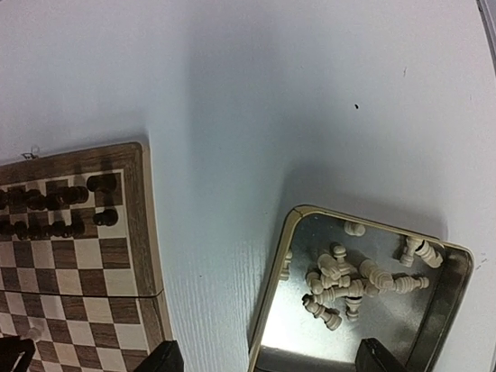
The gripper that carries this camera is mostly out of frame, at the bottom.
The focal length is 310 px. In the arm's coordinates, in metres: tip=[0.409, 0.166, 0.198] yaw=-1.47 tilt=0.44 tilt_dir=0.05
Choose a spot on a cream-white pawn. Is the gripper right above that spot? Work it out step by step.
Cream-white pawn: at (333, 320)
Spot straight below the gripper: (263, 248)
Offset right in the picture ~ 0.065 m
Offset up in the picture ~ -0.071 m
Picture right, in the arm's axes = (cos(yaw), sin(yaw)) = (cos(-1.47), sin(-1.47)) = (0.101, -0.995)
Picture up, in the arm's axes = (-sin(yaw), cos(yaw)) = (0.995, 0.101)
Move = offset right * picture right + offset up * picture up = 0.065 * (0.101, -0.995) + (-0.071) * (0.995, 0.101) = (-0.064, -0.072) m
Target = tip + move = (0.409, 0.166) + (-0.064, -0.072) = (0.345, 0.094) m
Distance to move = sqrt((-0.064)**2 + (-0.072)**2) = 0.096 m
Lined up (within 0.02 m)? 0.096 >= 0.02, so no
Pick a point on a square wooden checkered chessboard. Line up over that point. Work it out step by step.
Square wooden checkered chessboard: at (88, 288)
Spot straight below the gripper: (263, 248)
Offset right in the picture ~ -0.176 m
Offset up in the picture ~ -0.039 m
Picture right, in the arm's axes = (cos(yaw), sin(yaw)) = (cos(-1.47), sin(-1.47)) = (0.101, -0.995)
Picture up, in the arm's axes = (-sin(yaw), cos(yaw)) = (0.995, 0.101)
Move = offset right * picture right + offset up * picture up = -0.176 * (0.101, -0.995) + (-0.039) * (0.995, 0.101) = (-0.057, 0.171) m
Target = tip + move = (0.409, 0.166) + (-0.057, 0.171) = (0.352, 0.337) m
Distance to move = sqrt((-0.057)**2 + 0.171**2) = 0.180 m
Lined up before the move (within 0.02 m)? 0.180 >= 0.02, so no
